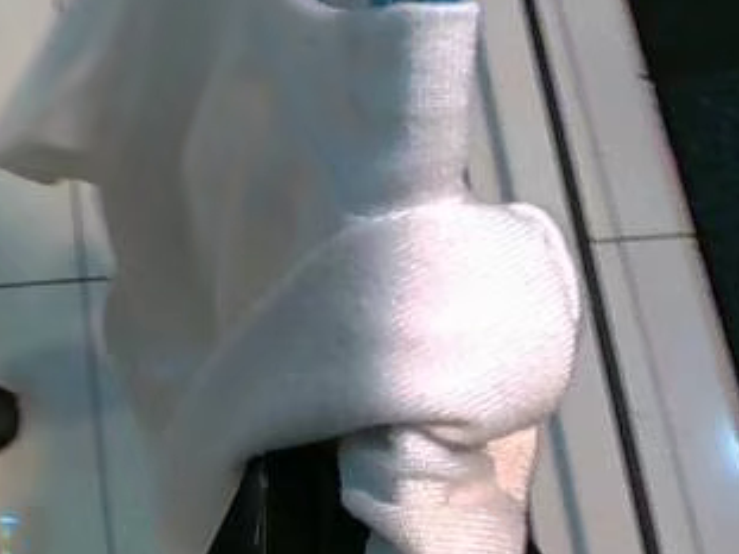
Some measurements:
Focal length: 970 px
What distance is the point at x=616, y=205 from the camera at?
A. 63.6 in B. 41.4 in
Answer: B.
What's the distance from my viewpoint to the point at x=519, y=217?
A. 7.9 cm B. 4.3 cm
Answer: A.
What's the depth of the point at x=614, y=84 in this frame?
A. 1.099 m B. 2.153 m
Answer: A.
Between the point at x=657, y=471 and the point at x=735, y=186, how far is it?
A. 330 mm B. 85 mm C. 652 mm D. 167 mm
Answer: A.
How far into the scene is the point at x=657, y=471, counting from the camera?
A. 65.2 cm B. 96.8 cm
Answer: B.
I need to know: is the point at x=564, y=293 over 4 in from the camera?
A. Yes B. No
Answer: B.
